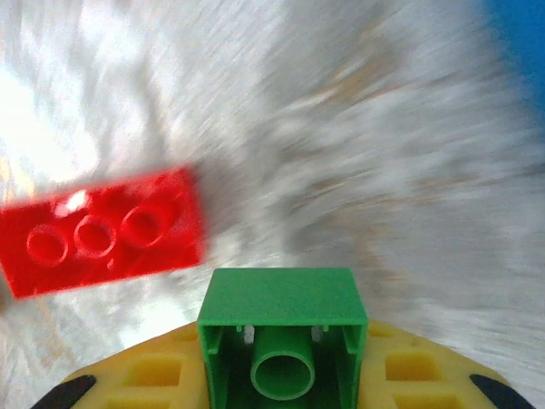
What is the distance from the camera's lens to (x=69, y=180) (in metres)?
0.130

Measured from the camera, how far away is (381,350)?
0.236ft

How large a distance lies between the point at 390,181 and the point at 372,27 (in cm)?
5.4

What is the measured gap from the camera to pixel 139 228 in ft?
0.387

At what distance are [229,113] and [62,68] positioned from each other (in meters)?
0.059

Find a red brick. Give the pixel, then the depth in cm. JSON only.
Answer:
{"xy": [100, 230], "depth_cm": 11.8}

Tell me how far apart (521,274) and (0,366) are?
22.2 centimetres

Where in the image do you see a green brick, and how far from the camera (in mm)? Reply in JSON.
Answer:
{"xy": [281, 316], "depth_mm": 68}

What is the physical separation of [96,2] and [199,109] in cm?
4.7

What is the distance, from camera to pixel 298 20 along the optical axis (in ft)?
0.386

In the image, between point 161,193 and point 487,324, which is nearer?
point 161,193

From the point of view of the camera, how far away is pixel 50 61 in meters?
0.120

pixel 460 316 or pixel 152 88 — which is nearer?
pixel 152 88

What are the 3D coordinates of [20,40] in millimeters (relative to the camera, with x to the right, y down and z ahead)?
(-84, -55, 118)

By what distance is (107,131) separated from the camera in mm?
126

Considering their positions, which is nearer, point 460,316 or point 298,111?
point 298,111

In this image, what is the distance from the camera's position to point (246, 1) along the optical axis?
116 mm

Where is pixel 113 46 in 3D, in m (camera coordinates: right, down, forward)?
(-0.053, -0.053, 0.119)

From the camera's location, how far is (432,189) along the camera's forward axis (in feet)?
0.439
